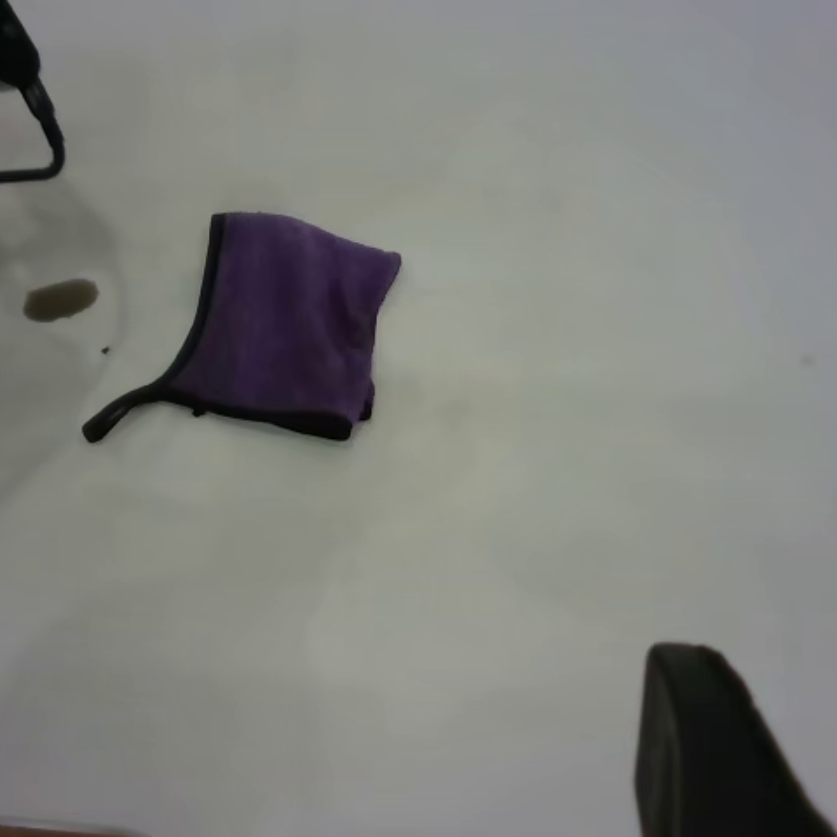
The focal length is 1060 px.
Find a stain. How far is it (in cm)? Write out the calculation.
Location: (58, 300)
Edge pixels: (23, 311), (98, 290)
Size in the image = sqrt((98 - 23)^2 + (311 - 290)^2) = 78 px
Real size: about 4.3 cm
Depth = focal length * real size / size in the image = 1060 * 4.3 / 78 = 58.4 cm
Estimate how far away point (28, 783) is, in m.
0.461
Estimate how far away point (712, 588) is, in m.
0.491
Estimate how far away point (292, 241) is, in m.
0.580
